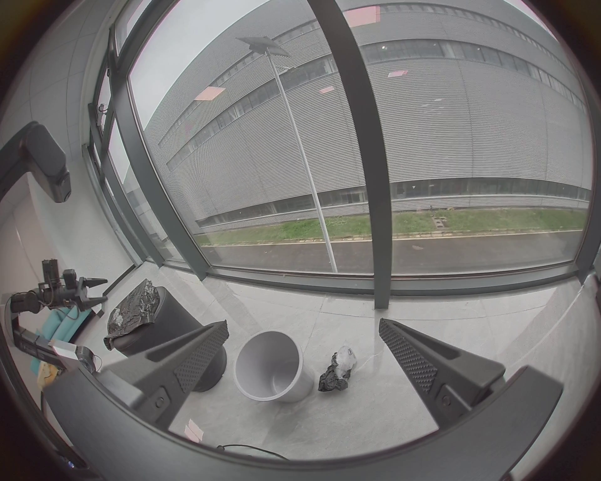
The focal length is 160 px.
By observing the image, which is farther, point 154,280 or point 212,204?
point 154,280

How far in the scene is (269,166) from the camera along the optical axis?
62.6 centimetres

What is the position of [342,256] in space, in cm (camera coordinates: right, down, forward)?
(20.2, 7.3, 75.5)

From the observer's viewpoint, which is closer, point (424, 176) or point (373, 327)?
point (424, 176)

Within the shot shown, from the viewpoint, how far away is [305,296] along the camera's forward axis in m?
0.860

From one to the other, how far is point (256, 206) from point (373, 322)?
29.69 inches

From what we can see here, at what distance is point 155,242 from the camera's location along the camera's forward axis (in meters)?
1.913

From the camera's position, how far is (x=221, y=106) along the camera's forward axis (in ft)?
1.729

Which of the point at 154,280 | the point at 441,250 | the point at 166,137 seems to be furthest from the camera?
the point at 154,280

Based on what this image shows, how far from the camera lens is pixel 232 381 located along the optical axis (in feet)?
1.809

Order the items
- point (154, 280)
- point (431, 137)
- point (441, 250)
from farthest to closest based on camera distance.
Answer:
point (154, 280) → point (441, 250) → point (431, 137)

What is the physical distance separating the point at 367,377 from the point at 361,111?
0.800 meters

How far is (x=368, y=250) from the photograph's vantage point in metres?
0.677

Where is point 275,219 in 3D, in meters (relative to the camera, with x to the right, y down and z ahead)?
(-0.116, -0.105, 0.776)

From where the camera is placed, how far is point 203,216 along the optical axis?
98.4 centimetres

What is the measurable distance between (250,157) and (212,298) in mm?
999

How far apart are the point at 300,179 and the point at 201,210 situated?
72.5cm

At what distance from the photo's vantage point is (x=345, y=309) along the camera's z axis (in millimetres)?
718

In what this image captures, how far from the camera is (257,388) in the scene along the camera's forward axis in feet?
1.368

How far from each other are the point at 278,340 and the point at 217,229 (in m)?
0.799

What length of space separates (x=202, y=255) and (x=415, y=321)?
157.3 centimetres

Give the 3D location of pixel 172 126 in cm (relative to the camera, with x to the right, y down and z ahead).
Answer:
(-72.7, -65.7, 65.6)
